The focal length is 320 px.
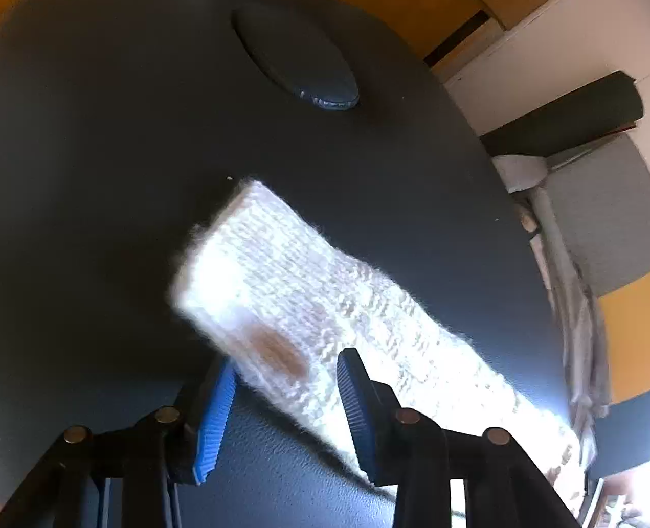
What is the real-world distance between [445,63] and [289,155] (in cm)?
92.9

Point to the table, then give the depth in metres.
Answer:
(89,170), 0.115 metres

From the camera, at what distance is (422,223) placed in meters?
0.232

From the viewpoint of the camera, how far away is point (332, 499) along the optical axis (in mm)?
126

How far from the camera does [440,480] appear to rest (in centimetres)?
5.4

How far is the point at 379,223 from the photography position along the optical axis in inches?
8.05

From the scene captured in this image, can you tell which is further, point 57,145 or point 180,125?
point 180,125

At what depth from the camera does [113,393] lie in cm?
9.4

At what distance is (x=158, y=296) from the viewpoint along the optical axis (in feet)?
0.385

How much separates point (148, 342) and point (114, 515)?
0.080 m

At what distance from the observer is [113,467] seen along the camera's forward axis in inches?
2.10

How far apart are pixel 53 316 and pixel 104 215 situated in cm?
5.1

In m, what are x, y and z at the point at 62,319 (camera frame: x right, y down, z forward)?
(-0.103, 0.022, 0.091)

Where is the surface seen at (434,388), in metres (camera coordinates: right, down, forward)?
(0.072, 0.078, 0.181)

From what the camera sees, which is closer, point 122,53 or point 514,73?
point 122,53

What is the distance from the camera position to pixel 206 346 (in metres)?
0.122

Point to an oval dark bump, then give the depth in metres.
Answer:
(293, 63), 0.222 metres

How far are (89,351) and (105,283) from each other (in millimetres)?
29

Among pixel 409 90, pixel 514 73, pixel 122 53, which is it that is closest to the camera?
pixel 122 53
